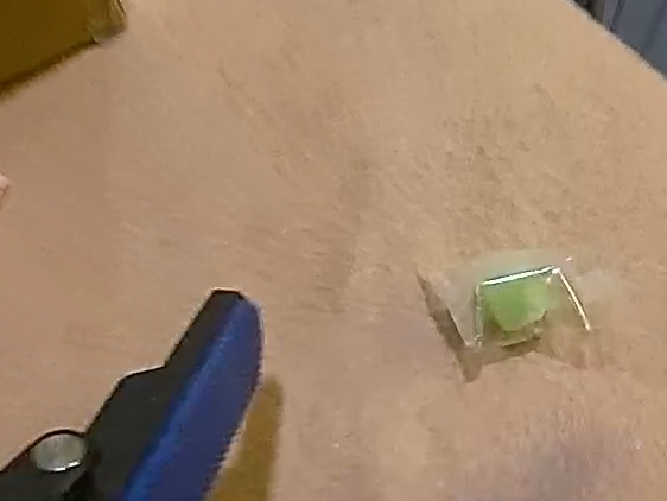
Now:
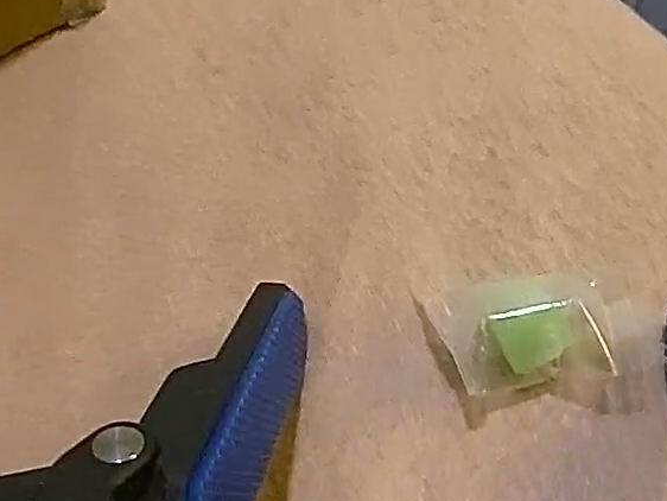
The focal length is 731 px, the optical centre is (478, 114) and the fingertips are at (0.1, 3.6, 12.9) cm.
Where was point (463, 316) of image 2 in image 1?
[460, 286]
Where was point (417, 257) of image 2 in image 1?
[419, 240]
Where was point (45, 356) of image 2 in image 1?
[83, 346]
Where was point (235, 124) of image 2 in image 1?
[256, 131]
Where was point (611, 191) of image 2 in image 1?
[586, 183]
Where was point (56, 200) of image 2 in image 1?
[93, 200]
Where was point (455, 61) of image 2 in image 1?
[448, 74]
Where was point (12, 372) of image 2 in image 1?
[56, 354]
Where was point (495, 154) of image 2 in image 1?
[484, 152]
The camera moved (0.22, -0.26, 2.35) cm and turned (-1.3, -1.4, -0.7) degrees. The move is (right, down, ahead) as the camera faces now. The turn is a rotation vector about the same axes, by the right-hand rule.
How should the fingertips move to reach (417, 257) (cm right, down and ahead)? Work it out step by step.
In image 1: (419, 240)
Lens distortion: small
Corrected for the turn = (419, 240) rotated by (1.3, 1.4, 0.7) degrees = (436, 222)
Disparity in y = 222 - 257 = -35 px
Pixels from centre = 222 - 114 = 108 px
Depth = (focal length * move down - pixels from centre * move ahead) / disparity = (731 * (-0.26) - 108 * 2.35) / (-35) = (-190.06 - 253.8) / (-35) = -443.86 / (-35) = 12.7 cm
Right of the camera = (x - centre x) * depth / focal length = (417 - 478) * 12.7 / 731 = -1.1 cm
Down from the camera = (y - centre y) * depth / focal length = (257 - 114) * 12.7 / 731 = 2.5 cm
Offset = (right, down, depth) - fingertips = (-1.1, 2.5, 12.7) - (0.1, 3.6, 12.9) = (-1.2, -1.1, -0.2) cm
Between the fingers? maybe
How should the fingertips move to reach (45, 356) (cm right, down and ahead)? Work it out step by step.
In image 1: (83, 346)
Lens distortion: too large to triangulate
Depth by eye ≈ 12.1 cm
Right of the camera ≈ -8.6 cm
Down from the camera ≈ 4.8 cm
Offset = (right, down, depth) - fingertips = (-8.6, 4.8, 12.1) - (0.1, 3.6, 12.9) = (-8.7, 1.2, -0.8) cm
Between the fingers? no
